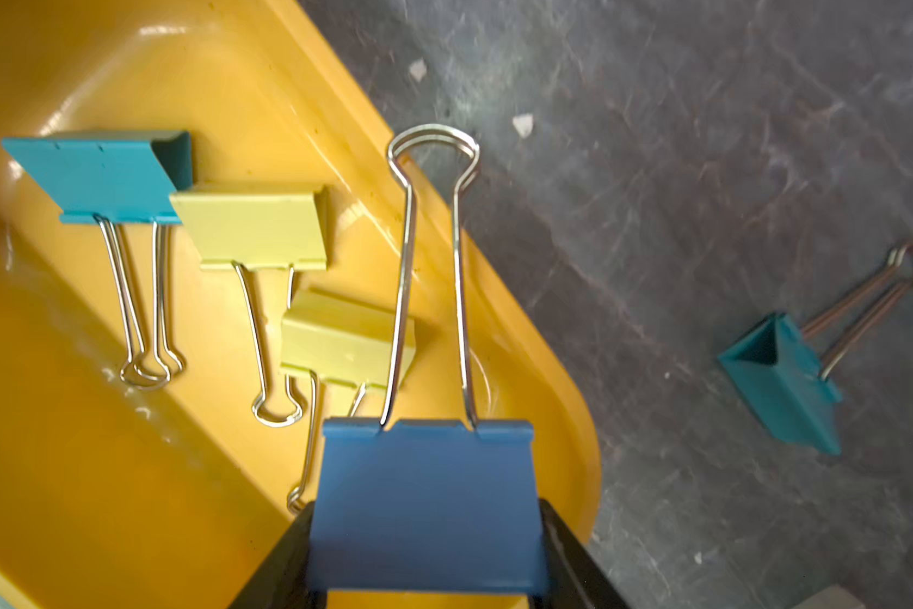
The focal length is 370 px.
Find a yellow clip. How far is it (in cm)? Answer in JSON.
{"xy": [257, 226], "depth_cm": 13.8}
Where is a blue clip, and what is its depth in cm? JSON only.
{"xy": [109, 174], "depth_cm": 13.2}
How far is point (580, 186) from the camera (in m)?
0.161
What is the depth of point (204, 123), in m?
0.149
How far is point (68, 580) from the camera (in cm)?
11.7
